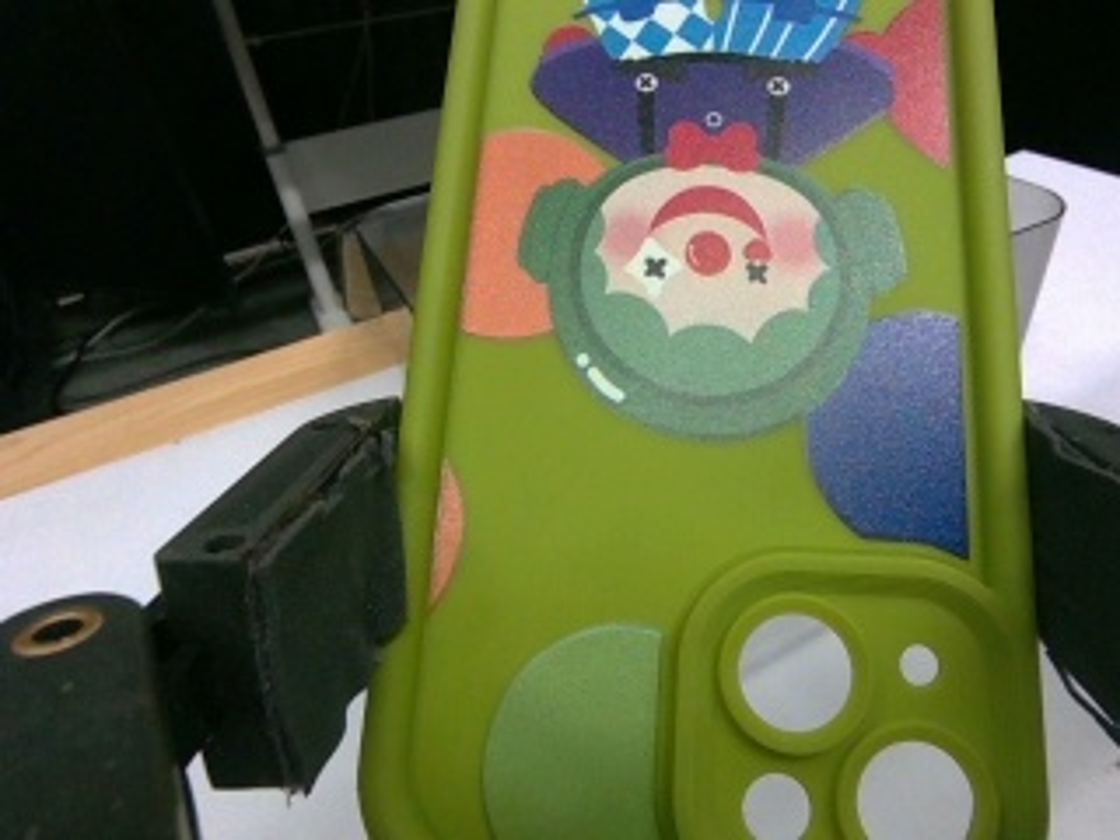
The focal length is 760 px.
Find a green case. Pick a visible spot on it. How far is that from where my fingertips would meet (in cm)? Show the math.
Where the fingertips would meet: at (694, 471), depth ≈ 11.4 cm
Green case: at (715, 649), depth ≈ 8.1 cm
Forward = object depth - fingertip depth = 8.1 - 11.4 = -3.3 cm
Right of the fingertips ≈ -0.1 cm
Down from the fingertips ≈ 1.7 cm
Total distance = √(forward² + right² + down²) = √((-3.3)² + (-0.1)² + 1.7²) = 3.7 cm
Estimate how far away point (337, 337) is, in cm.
46.5
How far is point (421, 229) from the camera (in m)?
0.32
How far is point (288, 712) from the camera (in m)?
0.06
